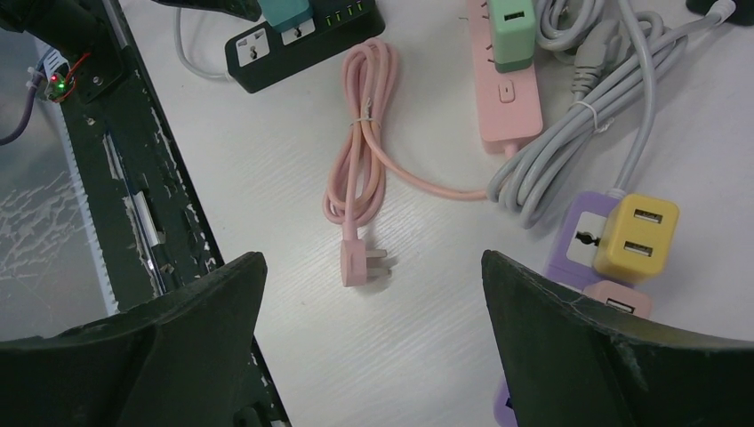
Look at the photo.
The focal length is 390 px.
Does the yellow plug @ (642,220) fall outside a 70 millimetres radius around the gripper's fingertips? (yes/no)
yes
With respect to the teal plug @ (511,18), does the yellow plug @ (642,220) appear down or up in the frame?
down
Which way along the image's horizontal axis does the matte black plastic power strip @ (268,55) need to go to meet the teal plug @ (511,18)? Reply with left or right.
right
